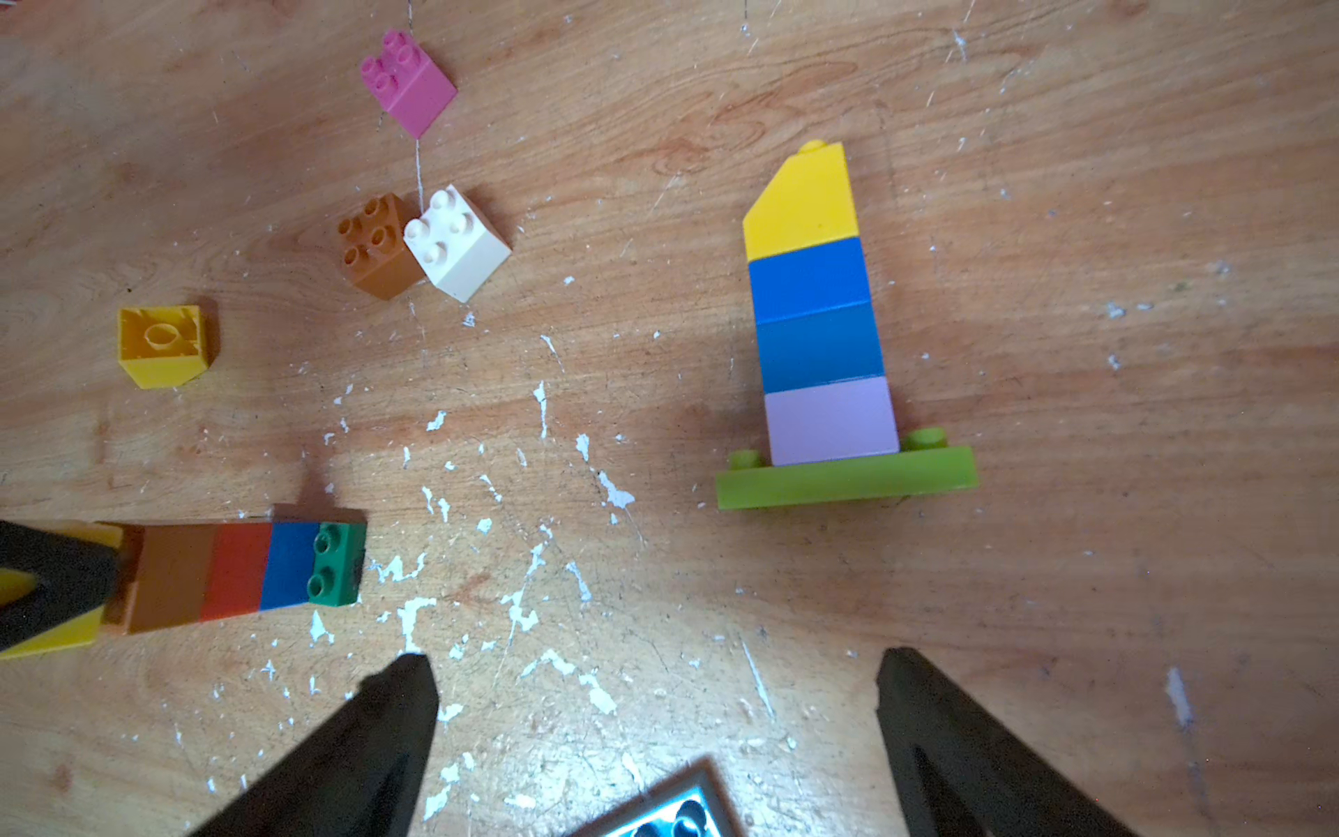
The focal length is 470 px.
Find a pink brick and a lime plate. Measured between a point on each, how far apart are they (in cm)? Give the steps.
Pink brick: pixel (409, 83), depth ≈ 22.5 cm
Lime plate: pixel (844, 485), depth ≈ 12.3 cm
Difference in the image plane ≈ 23.5 cm
Depth difference = 22.5 − 12.3 = 10.2 cm
Total distance = √(difference in the image plane² + depth difference²) = √(23.5² + 10.2²) = 25.6 cm
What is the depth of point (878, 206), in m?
0.165
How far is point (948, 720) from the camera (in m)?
0.076
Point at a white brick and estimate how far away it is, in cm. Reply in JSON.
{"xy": [457, 243], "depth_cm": 19.7}
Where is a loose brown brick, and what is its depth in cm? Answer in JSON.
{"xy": [373, 247], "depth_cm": 20.7}
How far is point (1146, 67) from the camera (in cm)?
14.8
